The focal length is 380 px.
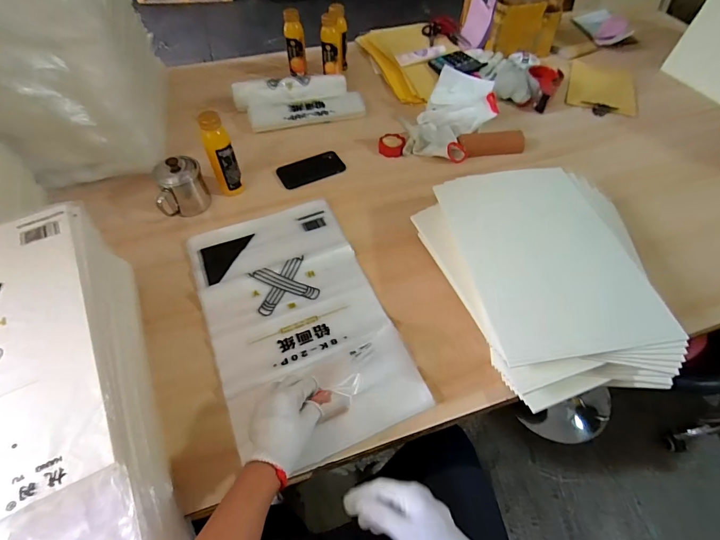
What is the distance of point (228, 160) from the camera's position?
2.457ft

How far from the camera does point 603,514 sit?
1137 mm

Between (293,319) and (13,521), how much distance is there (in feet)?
1.30

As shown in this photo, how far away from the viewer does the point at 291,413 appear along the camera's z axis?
0.46 m

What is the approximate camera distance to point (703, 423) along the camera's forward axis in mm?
1173

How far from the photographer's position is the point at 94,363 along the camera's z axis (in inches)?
15.25

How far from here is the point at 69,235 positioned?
0.48 m

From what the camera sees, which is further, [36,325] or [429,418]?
[429,418]

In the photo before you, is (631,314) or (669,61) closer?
(631,314)

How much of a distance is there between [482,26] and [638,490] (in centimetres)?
149.8

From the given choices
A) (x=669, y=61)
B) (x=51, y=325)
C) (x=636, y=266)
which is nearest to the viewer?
(x=51, y=325)

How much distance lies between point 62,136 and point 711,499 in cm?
197.9

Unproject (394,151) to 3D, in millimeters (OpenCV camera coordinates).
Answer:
(81, -277, 882)

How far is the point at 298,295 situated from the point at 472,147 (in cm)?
55.0

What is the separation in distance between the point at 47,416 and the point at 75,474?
6.6 centimetres

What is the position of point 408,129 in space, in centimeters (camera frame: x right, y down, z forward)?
(11.2, -32.3, 86.7)

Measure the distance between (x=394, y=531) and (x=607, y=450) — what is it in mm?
1187

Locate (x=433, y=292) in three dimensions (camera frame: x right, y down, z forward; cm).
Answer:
(12.8, 3.8, 65.9)

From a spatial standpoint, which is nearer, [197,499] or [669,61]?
[197,499]

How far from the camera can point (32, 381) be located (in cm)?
37.2

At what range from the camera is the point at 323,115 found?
943 mm

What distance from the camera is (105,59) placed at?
649 mm

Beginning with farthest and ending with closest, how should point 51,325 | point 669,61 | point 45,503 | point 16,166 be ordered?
1. point 669,61
2. point 16,166
3. point 51,325
4. point 45,503
